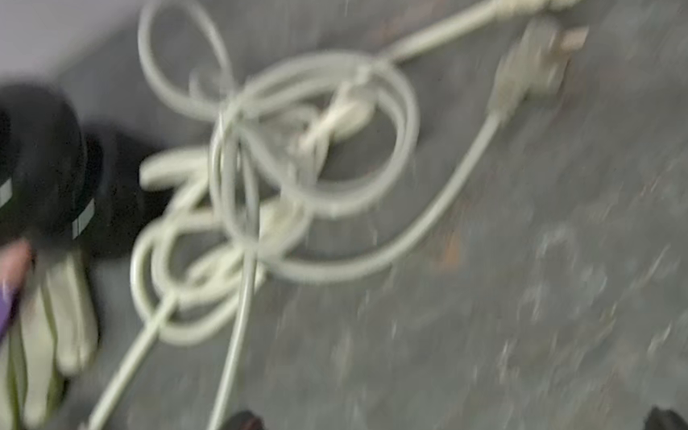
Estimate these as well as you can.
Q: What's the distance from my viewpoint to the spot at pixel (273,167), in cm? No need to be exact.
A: It's about 31 cm away.
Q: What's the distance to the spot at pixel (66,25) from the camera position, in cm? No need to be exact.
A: About 53 cm.
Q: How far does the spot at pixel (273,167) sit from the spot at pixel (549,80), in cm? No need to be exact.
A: That's roughly 16 cm.
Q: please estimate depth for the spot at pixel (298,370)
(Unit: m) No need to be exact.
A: I'd say 0.33 m.
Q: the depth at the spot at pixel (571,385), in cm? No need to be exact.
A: 25 cm from the camera.
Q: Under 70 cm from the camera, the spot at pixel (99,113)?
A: Yes
